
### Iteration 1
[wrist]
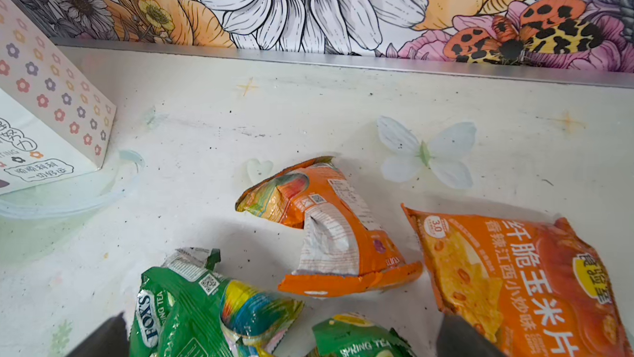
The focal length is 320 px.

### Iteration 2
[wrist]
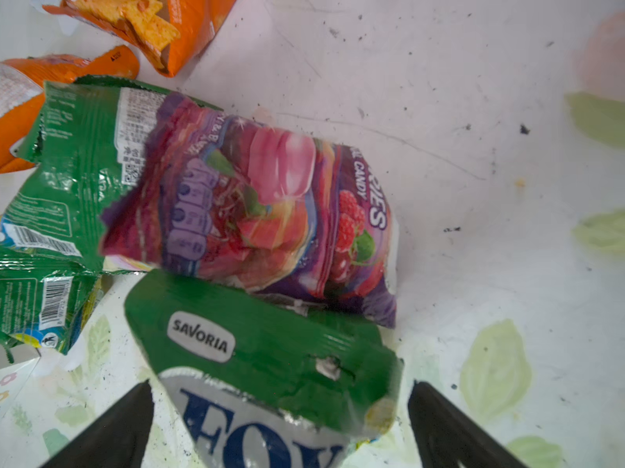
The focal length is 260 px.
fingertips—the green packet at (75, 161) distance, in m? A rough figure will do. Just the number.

0.14

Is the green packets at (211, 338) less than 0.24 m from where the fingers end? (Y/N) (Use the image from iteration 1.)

Y

